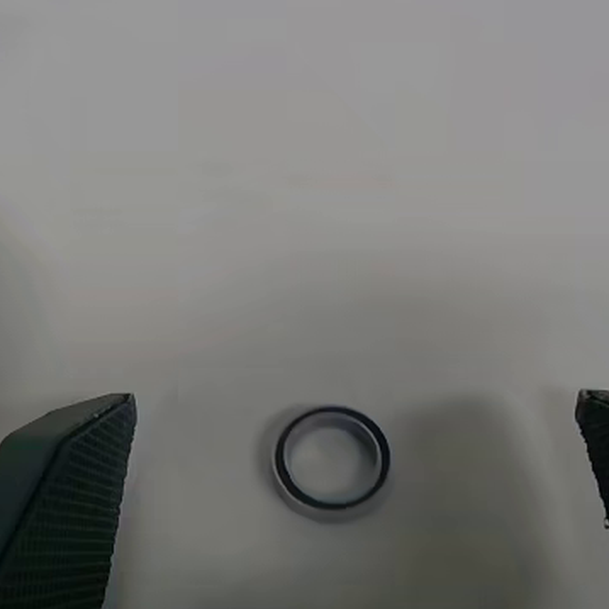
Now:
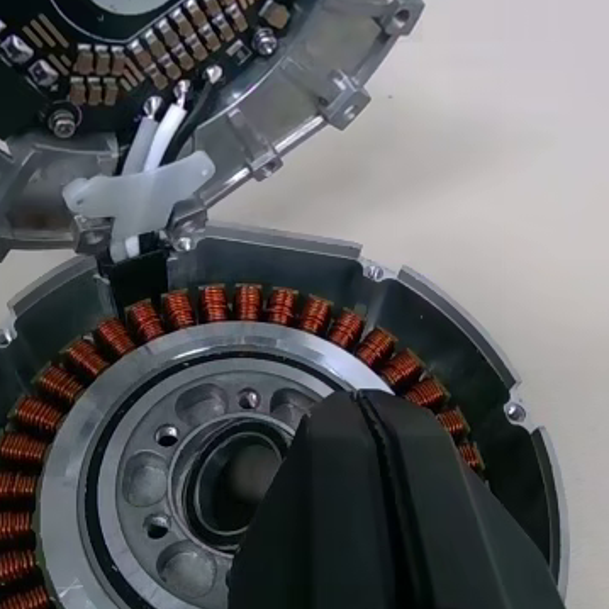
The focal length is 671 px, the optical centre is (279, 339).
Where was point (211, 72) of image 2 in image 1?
out of view
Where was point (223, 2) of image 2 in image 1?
out of view
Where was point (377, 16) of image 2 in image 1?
out of view
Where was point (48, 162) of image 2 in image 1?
out of view
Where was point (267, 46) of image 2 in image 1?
out of view
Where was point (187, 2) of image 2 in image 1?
out of view
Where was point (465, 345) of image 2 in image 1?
out of view
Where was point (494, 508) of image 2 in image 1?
on the gripper
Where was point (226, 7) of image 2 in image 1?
out of view
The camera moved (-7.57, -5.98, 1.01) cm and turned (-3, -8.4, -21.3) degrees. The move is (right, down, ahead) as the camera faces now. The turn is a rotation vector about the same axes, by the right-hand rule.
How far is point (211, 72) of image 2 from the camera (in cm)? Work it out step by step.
Match in image 1: out of view, so can't triangulate
Depth: about 9.8 cm
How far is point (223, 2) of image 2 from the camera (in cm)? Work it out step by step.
Match in image 1: out of view, so can't triangulate
Depth: about 8.9 cm
